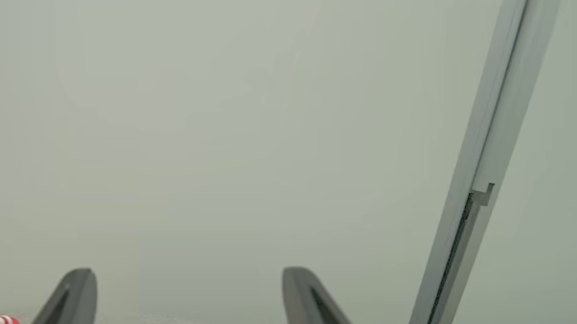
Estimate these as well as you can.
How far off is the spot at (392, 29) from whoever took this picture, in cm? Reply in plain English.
Measured from the camera, the spot at (392, 29) is 73.6 centimetres away.

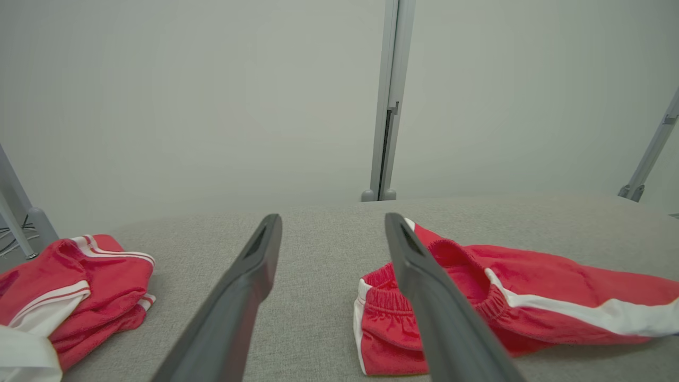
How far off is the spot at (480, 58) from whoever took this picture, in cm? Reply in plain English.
Measured from the camera, the spot at (480, 58) is 68.3 centimetres away.

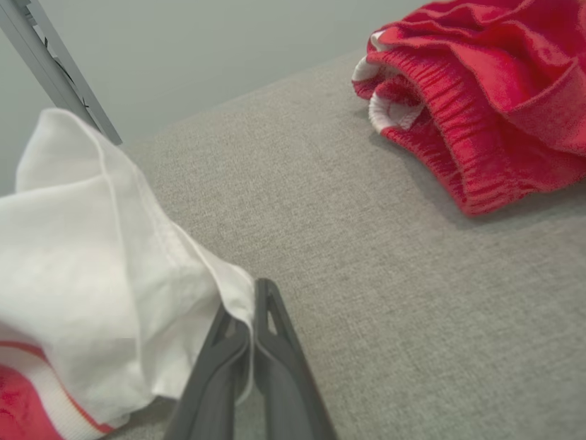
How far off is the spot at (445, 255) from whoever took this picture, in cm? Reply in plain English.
Measured from the camera, the spot at (445, 255) is 13.4 centimetres away.

